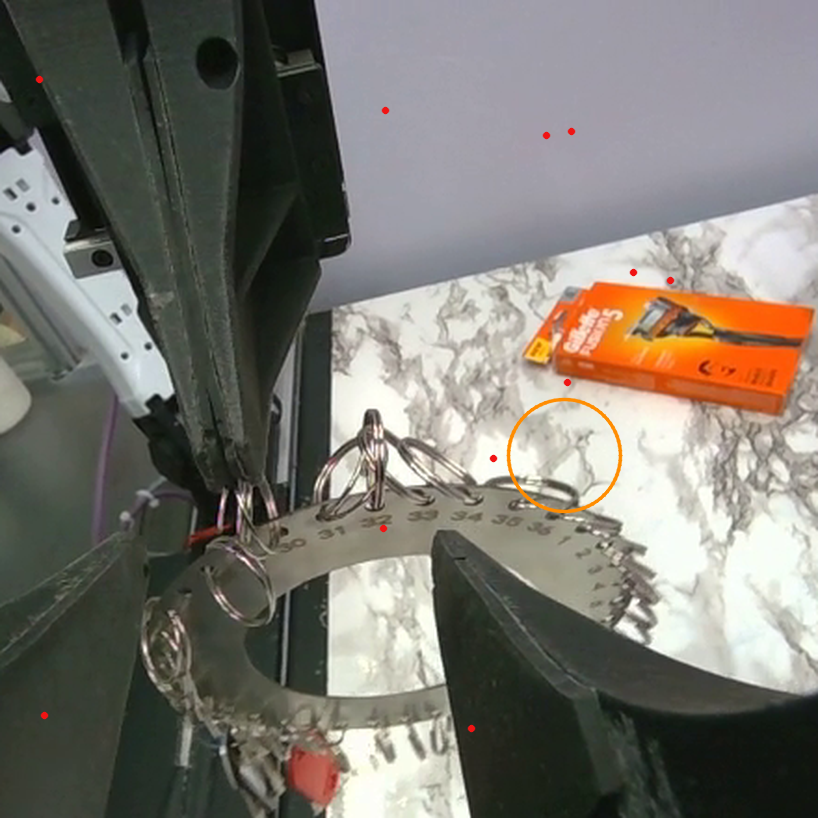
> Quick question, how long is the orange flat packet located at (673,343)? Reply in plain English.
close to 0.203 m
